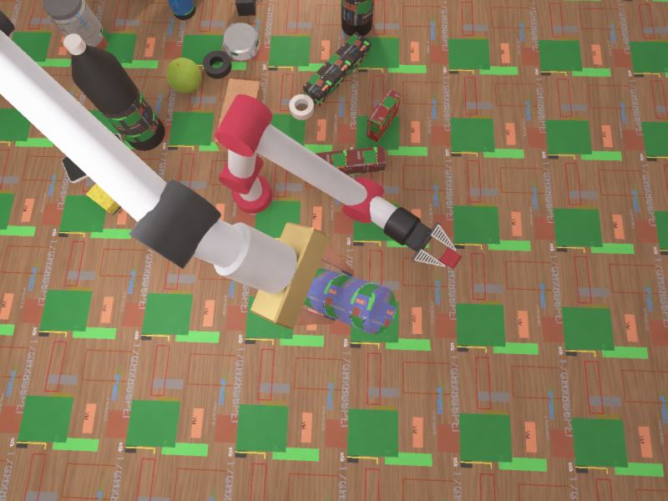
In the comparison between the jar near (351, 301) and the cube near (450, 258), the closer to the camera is the jar.
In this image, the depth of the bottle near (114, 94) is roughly 90.2 centimetres.
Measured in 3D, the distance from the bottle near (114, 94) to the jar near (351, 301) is 62.3 centimetres.
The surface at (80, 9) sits 106.0 centimetres from the camera.
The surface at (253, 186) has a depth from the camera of 96.5 centimetres.
